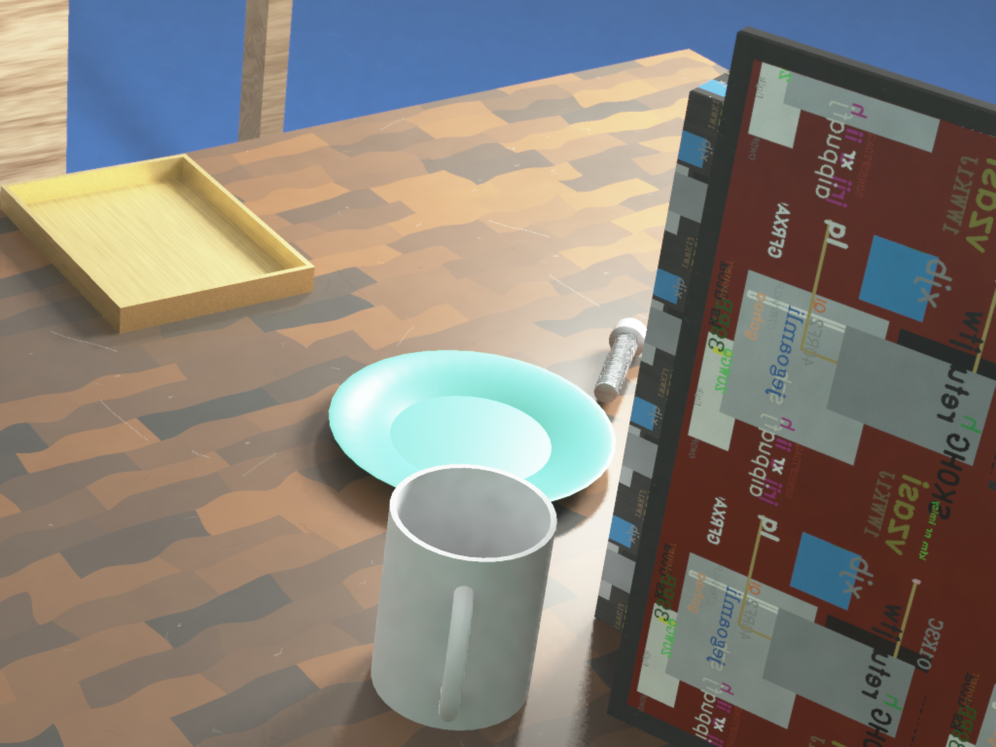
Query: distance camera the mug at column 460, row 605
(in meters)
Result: 0.99m.
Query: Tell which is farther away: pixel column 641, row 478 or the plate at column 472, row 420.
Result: The plate at column 472, row 420.
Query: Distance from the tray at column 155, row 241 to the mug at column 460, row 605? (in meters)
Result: 0.55m.
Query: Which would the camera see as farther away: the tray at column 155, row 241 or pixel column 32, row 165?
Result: Pixel column 32, row 165.
